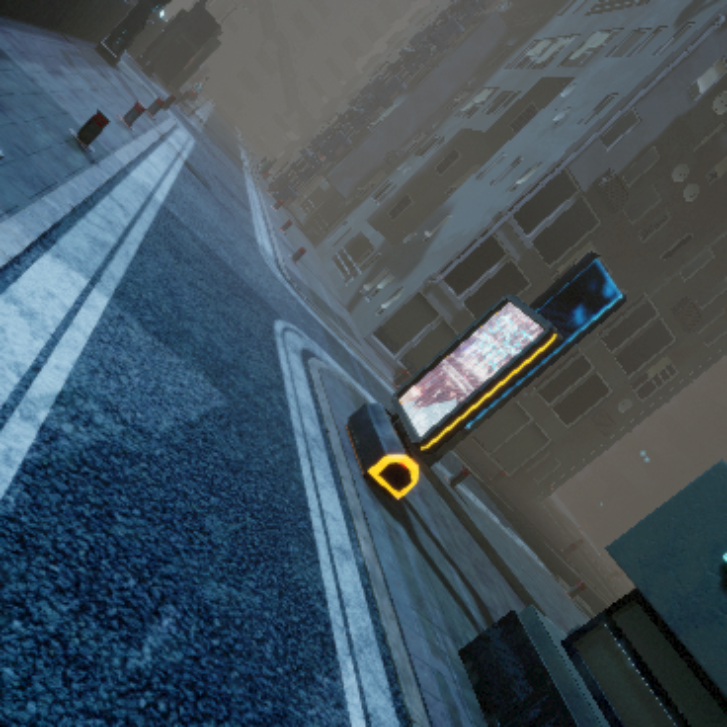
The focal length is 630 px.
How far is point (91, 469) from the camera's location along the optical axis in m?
4.14

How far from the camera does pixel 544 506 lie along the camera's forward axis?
33.7 meters

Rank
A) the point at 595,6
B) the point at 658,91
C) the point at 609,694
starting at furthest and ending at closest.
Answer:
the point at 595,6 > the point at 658,91 > the point at 609,694

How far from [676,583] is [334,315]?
1527cm

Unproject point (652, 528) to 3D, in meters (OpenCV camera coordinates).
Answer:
(2.99, 1.73, 6.41)

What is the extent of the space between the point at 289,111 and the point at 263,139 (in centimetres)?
1197

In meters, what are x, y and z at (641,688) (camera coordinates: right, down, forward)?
(2.62, 3.09, 5.72)

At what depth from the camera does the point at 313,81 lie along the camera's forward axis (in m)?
80.9

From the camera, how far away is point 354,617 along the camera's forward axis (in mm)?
5595

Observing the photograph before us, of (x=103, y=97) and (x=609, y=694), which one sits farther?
(x=103, y=97)

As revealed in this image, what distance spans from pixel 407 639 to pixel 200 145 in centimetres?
2316

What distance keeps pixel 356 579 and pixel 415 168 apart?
27.2 m

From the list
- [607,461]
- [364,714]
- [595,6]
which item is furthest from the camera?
[607,461]

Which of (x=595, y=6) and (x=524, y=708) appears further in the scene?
(x=595, y=6)

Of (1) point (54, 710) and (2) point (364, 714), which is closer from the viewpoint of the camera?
(1) point (54, 710)

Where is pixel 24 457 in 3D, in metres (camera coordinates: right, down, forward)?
(-2.01, 0.57, 3.71)

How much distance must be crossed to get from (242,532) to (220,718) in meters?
1.86

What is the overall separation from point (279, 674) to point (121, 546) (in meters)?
1.36

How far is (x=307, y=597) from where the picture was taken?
16.9ft

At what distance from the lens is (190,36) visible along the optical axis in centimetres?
3117

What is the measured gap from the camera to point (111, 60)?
2045 centimetres

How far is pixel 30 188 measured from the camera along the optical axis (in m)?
7.09

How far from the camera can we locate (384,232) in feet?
103
